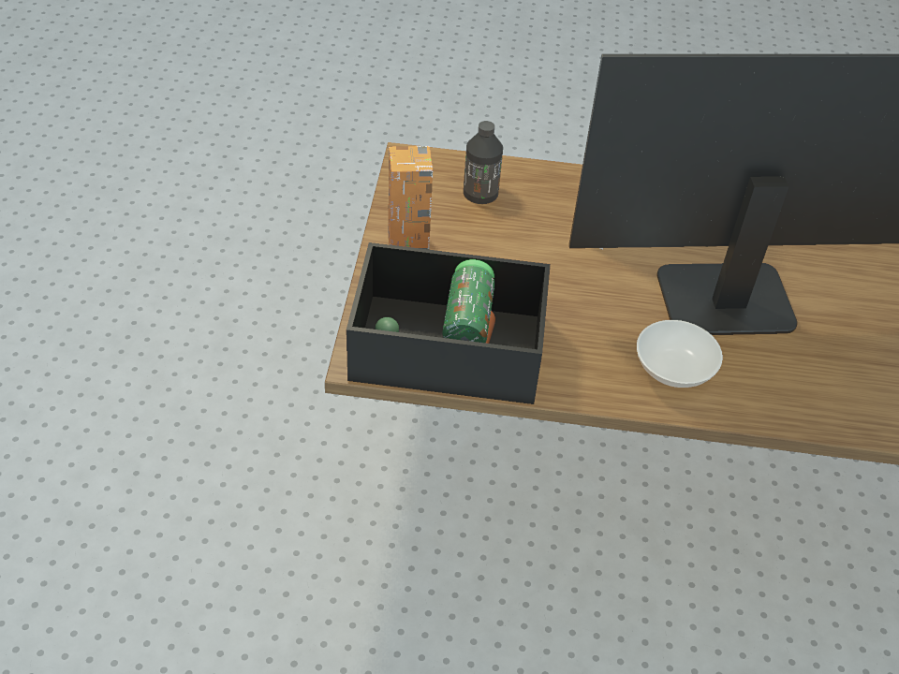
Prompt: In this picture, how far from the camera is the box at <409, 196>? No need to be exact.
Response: 6 ft.

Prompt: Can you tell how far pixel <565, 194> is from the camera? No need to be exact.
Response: 7 ft.

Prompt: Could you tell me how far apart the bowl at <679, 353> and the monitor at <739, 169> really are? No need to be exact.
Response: 1 ft.

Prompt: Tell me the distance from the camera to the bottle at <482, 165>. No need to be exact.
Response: 7 ft.

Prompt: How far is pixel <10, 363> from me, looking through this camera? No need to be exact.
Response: 9 ft.

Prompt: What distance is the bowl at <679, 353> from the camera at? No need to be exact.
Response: 6 ft.

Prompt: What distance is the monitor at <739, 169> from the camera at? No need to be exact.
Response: 6 ft.

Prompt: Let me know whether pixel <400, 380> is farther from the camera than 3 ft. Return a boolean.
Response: True

